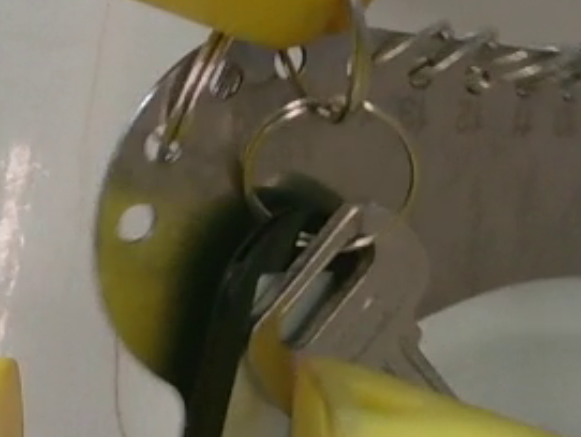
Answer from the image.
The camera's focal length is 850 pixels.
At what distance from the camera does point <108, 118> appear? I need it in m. 0.201 m
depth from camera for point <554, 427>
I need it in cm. 17.9 cm
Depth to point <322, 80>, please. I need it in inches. 3.5 in
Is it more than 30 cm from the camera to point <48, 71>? No
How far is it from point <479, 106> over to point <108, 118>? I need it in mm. 118 mm
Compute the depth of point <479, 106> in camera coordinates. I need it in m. 0.103 m
